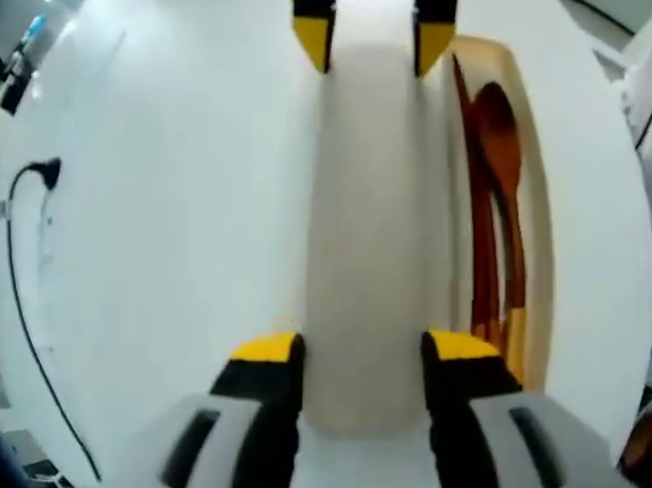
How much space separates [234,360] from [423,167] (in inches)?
5.17

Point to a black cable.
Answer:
[13, 258]

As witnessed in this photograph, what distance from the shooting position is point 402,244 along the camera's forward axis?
133 millimetres

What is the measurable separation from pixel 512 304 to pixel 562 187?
0.292 feet

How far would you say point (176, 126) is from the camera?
169mm

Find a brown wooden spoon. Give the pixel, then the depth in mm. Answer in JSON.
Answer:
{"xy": [496, 150], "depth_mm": 128}

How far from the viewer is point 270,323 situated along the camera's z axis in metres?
0.144

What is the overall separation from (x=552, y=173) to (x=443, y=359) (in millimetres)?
143

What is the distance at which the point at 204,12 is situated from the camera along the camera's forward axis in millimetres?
190

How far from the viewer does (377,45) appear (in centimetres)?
15.7

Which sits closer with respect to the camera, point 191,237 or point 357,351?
point 357,351

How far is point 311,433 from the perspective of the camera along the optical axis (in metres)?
0.131

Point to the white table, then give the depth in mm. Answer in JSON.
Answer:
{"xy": [172, 163], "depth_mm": 165}

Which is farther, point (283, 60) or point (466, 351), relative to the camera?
point (283, 60)

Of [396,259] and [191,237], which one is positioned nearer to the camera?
[396,259]

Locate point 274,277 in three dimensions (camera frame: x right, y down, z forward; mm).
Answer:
(-28, 18, 147)

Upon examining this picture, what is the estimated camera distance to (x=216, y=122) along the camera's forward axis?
0.164 meters

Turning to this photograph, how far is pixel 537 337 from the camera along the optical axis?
0.367 feet

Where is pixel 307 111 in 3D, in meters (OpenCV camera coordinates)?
(-0.013, -0.080, 0.156)

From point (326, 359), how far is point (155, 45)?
1.060 ft
